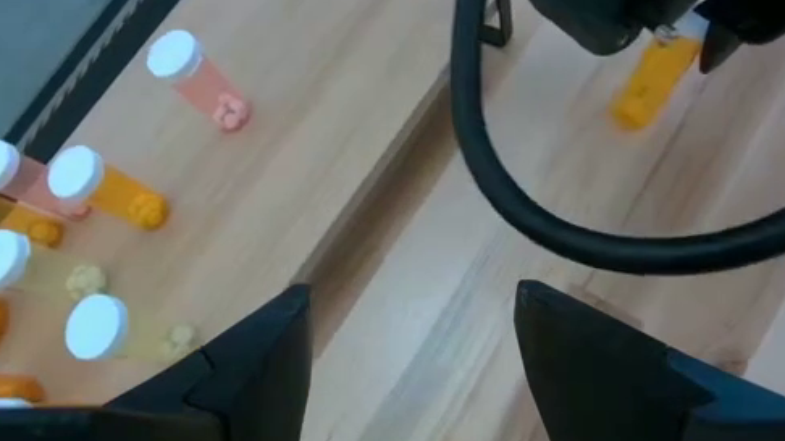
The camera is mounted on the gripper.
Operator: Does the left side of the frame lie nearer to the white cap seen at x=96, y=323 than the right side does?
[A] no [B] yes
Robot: B
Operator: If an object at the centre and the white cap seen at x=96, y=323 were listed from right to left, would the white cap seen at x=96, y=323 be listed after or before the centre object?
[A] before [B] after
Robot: B
